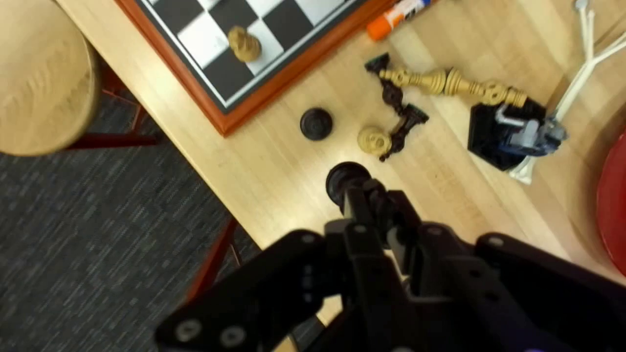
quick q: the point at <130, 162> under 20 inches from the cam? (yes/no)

no

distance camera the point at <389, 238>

It's roughly 6.2 inches from the lens.

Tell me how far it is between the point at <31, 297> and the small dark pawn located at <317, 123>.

Somewhere around 69.1 inches.

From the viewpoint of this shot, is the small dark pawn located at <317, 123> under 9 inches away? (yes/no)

no

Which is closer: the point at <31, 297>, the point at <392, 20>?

The point at <392, 20> is closer to the camera.

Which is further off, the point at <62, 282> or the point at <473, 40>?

The point at <62, 282> sits farther back.

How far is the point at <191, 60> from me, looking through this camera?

Estimated at 14.9 inches.

